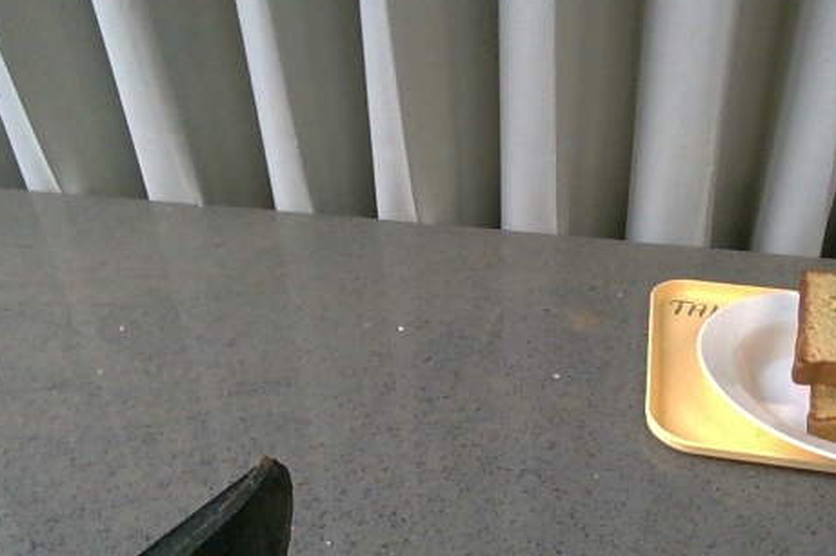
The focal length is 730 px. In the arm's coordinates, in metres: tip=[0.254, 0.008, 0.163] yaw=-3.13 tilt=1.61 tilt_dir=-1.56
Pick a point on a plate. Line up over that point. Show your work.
Plate: pixel (747, 371)
Going straight down, the gripper lands: below the image
Error right in the image ≈ 0.168 m
Error up in the image ≈ 0.365 m
Image right, in the arm's axes = (cos(yaw), sin(yaw)) = (cos(-3.13), sin(-3.13)) = (-1.000, -0.012)
Image up, in the arm's axes = (-sin(yaw), cos(yaw)) = (0.012, -1.000)
Move = error right × image right + error up × image up = 0.168 × (-1.000, -0.012) + 0.365 × (0.012, -1.000) = (-0.164, -0.367) m
Target = tip + move = (0.254, 0.008) + (-0.164, -0.367) = (0.090, -0.359) m
Distance to move = √((-0.164)² + (-0.367)²) = 0.402 m
Already lined up (within 0.02 m)? 0.402 ≥ 0.02, so no
